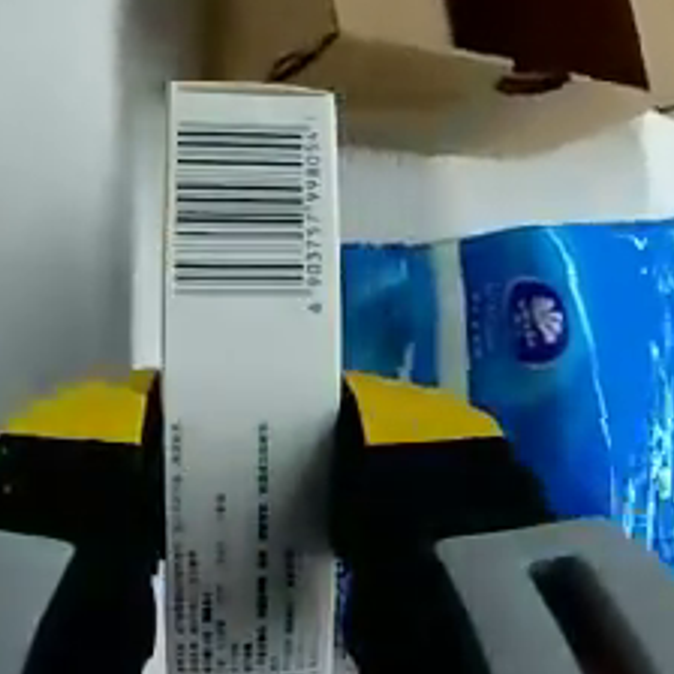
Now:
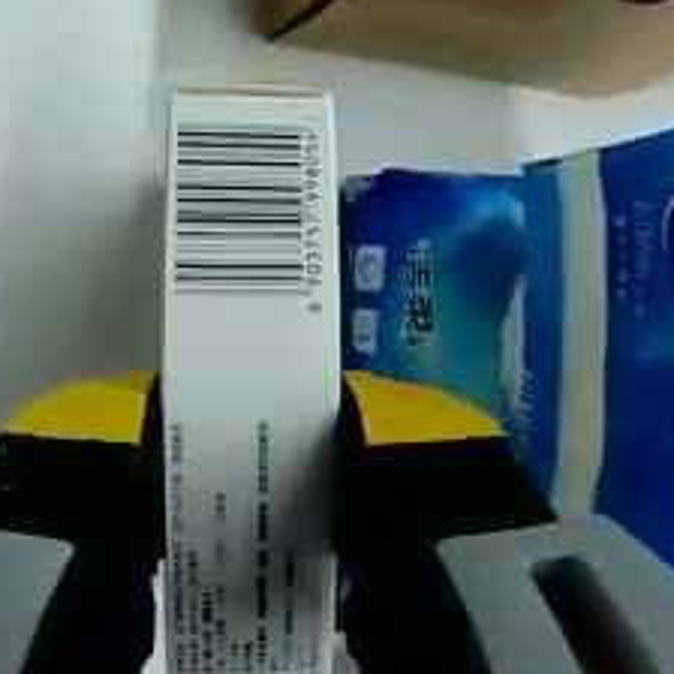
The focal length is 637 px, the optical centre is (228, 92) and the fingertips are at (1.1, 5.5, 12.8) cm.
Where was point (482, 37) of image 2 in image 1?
[388, 125]
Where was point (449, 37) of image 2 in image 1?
[361, 124]
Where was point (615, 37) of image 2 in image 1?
[518, 115]
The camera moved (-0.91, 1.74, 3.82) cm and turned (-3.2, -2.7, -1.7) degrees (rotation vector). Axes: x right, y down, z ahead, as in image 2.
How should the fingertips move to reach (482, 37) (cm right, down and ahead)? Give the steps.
Same point in image 1: (388, 125)
Lens distortion: too large to triangulate
Estimated depth ≈ 19.1 cm
Right of the camera ≈ 8.1 cm
Down from the camera ≈ -1.8 cm
From the fingertips = (right, down, depth) - fingertips = (8.1, -1.8, 19.1) - (1.1, 5.5, 12.8) = (7.0, -7.3, 6.3) cm
Is that point where the fingertips would close? no
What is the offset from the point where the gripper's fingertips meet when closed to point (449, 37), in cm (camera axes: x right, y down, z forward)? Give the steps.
Same point in image 1: (361, 124)
Lens distortion: too large to triangulate
Estimated depth ≈ 19.1 cm
Right of the camera ≈ 6.9 cm
Down from the camera ≈ -1.7 cm
From the fingertips = (right, down, depth) - fingertips = (6.9, -1.7, 19.1) - (1.1, 5.5, 12.8) = (5.8, -7.2, 6.3) cm
Is that point where the fingertips would close? no
